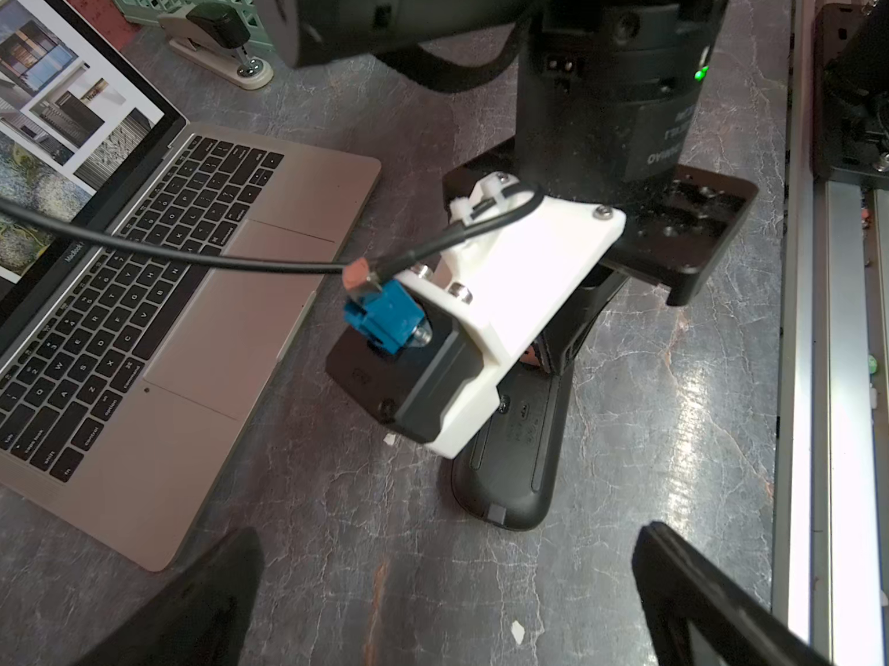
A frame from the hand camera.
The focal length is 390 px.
1. From the wrist camera view, how far is the laptop at (86, 364) from the fingertips, in mm? Number only.
320
